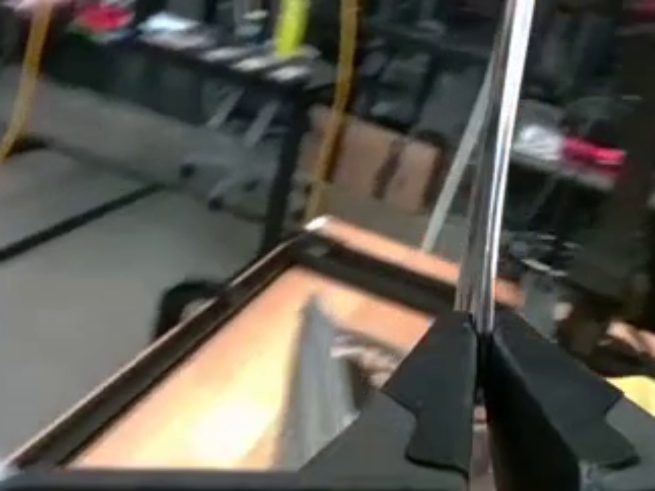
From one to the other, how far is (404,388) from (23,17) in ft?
8.717

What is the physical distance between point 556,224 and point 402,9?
2650mm

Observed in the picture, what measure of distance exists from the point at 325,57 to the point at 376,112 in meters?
0.926

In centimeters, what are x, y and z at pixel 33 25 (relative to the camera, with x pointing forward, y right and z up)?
(235.6, -100.4, 76.0)

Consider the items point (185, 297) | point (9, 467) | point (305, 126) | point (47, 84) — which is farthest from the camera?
point (47, 84)

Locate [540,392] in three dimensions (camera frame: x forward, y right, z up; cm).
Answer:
(7.2, 2.4, -1.6)

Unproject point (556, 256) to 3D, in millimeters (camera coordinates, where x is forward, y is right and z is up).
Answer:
(957, 345, -17)

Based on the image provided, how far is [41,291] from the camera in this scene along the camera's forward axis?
236.5 centimetres

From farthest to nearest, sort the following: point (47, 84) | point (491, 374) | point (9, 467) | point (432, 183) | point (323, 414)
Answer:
point (47, 84) → point (432, 183) → point (9, 467) → point (323, 414) → point (491, 374)

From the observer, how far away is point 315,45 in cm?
279.9

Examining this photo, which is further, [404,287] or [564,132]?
[564,132]

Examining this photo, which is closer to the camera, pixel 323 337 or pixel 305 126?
pixel 323 337

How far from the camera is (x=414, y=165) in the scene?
3.484 metres

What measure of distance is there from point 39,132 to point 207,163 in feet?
2.882

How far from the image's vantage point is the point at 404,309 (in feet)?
2.549

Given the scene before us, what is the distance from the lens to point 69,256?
259.4cm

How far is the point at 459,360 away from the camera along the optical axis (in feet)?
0.269

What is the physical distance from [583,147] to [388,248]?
507 millimetres

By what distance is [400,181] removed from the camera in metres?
3.540

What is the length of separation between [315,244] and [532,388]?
2.618 feet

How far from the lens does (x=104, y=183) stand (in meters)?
3.253

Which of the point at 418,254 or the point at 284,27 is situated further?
the point at 284,27

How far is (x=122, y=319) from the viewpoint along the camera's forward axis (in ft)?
7.563
